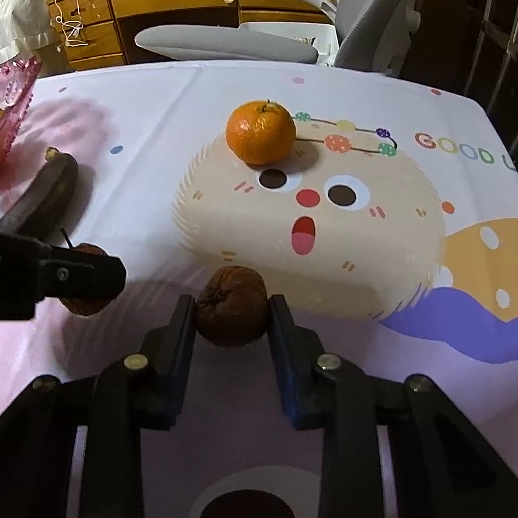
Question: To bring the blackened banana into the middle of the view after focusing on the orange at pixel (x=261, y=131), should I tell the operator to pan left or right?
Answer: left

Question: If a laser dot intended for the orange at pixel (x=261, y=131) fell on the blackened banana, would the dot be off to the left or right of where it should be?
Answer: left

